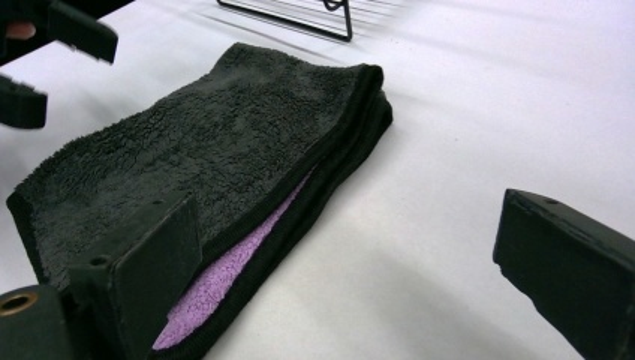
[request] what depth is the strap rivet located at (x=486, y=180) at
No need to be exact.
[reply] No strap rivet in this image.
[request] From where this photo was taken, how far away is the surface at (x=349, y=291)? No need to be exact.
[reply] Around 15 cm.
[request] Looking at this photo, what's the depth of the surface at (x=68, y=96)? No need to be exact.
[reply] Around 31 cm.
